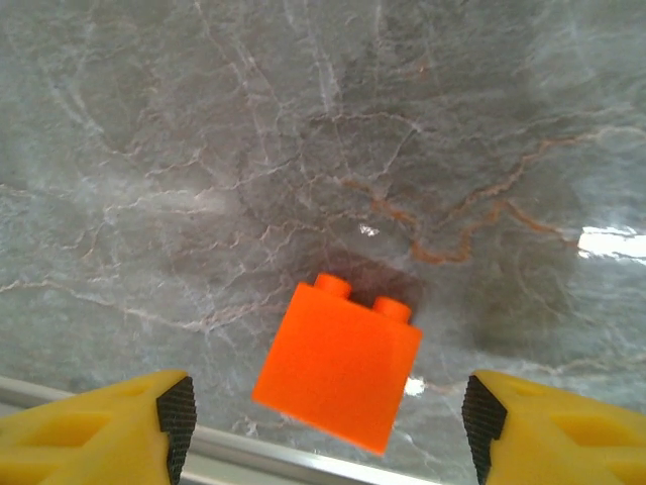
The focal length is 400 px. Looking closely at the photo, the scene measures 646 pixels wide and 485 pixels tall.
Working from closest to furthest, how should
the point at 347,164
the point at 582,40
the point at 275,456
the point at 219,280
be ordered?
the point at 582,40
the point at 347,164
the point at 219,280
the point at 275,456

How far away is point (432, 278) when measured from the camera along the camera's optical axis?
0.098m

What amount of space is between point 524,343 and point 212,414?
11.2 centimetres

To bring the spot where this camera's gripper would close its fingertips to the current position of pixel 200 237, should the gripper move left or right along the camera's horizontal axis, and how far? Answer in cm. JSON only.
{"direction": "left", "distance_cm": 3.6}

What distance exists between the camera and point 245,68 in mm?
87

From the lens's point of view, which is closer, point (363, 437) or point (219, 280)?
point (363, 437)

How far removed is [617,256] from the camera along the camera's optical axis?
0.084m

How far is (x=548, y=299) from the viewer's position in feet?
0.303

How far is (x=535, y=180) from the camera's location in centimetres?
8.1

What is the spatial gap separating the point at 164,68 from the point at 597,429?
0.115 metres

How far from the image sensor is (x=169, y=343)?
13.6cm

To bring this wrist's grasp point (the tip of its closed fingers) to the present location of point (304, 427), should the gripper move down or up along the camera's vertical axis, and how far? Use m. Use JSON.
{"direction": "down", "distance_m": 0.031}

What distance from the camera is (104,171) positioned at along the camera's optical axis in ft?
0.361

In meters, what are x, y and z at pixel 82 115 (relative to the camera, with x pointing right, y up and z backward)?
(-0.065, 0.033, -0.104)

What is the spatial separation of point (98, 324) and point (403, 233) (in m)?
0.116

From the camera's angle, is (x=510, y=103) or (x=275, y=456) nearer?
(x=510, y=103)

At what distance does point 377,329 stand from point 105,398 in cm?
5.6

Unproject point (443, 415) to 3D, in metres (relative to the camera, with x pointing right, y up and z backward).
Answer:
(0.035, -0.053, -0.117)

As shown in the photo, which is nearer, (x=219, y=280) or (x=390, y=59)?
(x=390, y=59)

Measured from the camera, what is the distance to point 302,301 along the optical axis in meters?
0.094

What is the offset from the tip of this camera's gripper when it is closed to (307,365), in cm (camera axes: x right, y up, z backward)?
(-0.5, 0.7, 0.5)

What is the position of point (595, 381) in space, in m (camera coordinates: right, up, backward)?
(0.068, -0.036, -0.099)

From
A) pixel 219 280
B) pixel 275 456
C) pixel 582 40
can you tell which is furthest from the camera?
pixel 275 456

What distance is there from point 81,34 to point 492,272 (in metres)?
0.113

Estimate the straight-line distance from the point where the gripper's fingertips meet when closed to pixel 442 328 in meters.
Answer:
0.034

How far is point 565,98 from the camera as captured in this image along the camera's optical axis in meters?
0.074
